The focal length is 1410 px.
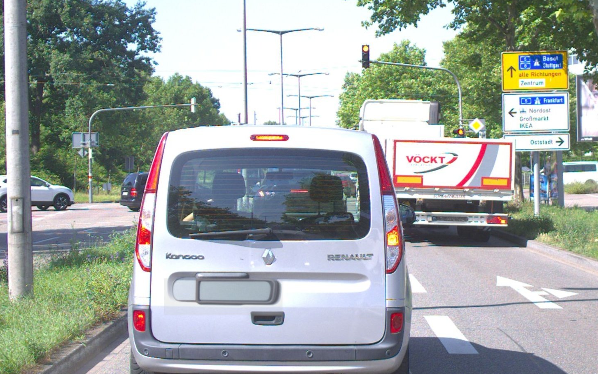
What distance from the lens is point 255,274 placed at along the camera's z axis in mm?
8069

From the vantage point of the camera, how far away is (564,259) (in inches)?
1007

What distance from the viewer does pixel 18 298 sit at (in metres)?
13.1

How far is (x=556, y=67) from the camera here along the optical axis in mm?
41518

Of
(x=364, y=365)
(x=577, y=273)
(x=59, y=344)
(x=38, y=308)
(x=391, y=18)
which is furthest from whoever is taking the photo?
(x=391, y=18)

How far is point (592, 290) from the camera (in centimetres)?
1874

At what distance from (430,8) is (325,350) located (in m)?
36.6

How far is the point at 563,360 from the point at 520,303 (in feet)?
16.7

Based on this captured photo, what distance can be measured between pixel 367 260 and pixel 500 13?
124 ft

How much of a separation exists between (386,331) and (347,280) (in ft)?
1.20

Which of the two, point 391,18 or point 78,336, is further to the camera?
point 391,18

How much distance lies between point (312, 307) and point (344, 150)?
95 centimetres

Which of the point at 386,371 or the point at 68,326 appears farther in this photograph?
the point at 68,326

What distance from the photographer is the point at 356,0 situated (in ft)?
143

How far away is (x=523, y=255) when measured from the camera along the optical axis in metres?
27.4

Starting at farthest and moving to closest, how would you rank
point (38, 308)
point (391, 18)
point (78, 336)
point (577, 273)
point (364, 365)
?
point (391, 18)
point (577, 273)
point (38, 308)
point (78, 336)
point (364, 365)

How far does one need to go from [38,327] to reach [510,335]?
477 centimetres

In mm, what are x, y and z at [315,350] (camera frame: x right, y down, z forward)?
(93, 926, 8054)

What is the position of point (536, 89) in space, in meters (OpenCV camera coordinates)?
(7.03, -2.87, 41.63)

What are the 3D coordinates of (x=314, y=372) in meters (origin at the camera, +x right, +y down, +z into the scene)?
(0.09, 1.04, 7.95)

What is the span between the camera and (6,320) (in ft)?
36.0

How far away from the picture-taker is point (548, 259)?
25725mm

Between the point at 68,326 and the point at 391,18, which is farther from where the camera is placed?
the point at 391,18
